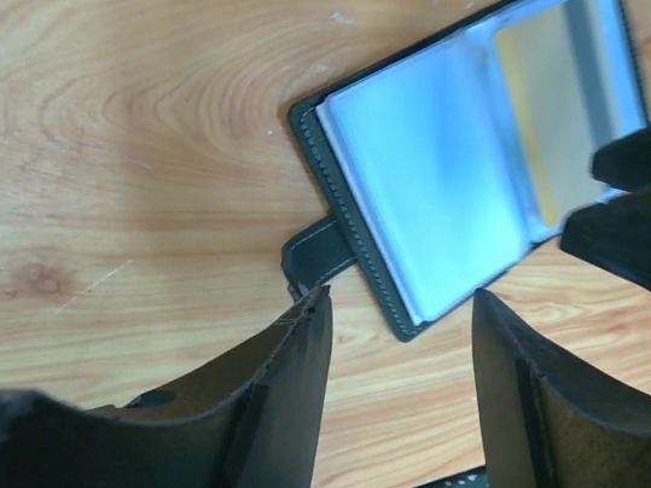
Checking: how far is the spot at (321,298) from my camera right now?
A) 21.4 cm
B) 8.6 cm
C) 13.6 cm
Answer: C
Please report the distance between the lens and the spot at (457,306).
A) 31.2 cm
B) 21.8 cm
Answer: B
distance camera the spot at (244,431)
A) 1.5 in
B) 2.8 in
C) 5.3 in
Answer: B
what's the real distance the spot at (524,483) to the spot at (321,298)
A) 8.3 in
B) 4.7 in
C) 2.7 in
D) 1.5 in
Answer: C
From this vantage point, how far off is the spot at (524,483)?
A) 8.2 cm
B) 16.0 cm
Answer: A
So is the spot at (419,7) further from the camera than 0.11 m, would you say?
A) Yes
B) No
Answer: A
